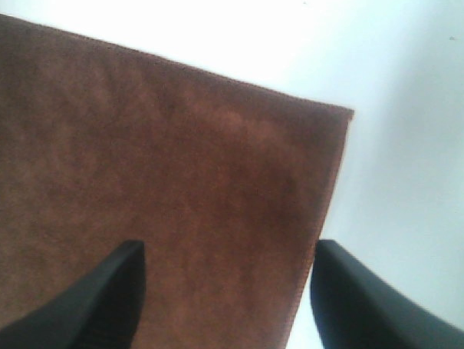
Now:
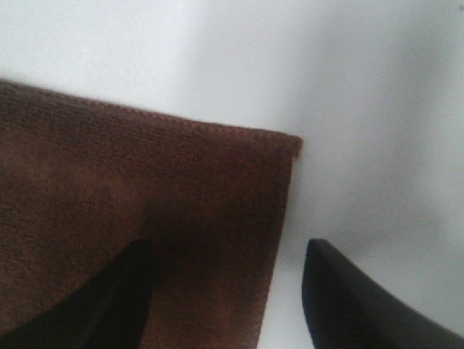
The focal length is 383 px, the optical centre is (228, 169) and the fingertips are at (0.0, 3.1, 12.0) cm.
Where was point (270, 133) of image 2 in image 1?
[331, 105]
